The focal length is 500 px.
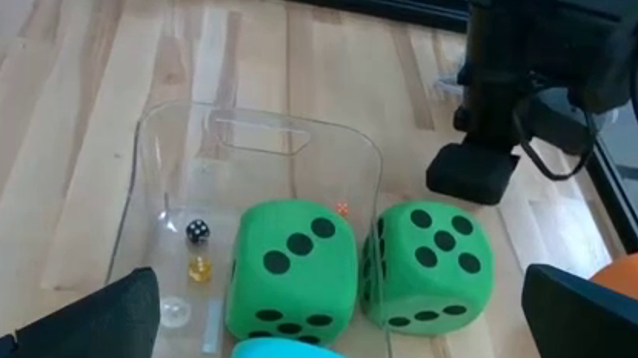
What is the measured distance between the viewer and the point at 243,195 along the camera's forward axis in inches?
17.31

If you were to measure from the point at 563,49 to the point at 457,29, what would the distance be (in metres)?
0.38

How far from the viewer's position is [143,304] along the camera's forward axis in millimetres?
95

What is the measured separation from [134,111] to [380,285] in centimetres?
28.3

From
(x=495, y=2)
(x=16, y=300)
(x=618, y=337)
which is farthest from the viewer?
(x=495, y=2)

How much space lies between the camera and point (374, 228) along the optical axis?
1.284 ft

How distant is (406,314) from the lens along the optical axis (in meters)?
0.36

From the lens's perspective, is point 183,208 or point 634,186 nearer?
point 183,208

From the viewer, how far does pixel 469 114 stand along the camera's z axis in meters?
0.44

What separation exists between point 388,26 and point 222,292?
445 mm

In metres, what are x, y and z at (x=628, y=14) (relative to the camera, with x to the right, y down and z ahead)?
(0.192, -0.102, 0.321)

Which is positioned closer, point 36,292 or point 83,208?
point 36,292

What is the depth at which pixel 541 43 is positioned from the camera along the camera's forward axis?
1.177 feet

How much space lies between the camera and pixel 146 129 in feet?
1.51

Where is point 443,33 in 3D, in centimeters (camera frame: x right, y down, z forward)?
(16.9, -19.7, 70.0)

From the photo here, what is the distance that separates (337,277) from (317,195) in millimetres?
155

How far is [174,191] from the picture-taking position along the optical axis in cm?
42.5

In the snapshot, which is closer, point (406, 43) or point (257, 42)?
point (257, 42)

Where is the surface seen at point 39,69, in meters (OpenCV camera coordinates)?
(-0.266, -0.104, 0.476)

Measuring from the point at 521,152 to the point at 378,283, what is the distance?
306 millimetres

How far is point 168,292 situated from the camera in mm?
366

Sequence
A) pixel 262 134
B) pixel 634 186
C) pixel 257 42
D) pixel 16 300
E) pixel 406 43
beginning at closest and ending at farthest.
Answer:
pixel 16 300 → pixel 262 134 → pixel 257 42 → pixel 406 43 → pixel 634 186

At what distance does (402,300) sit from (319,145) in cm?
20.4
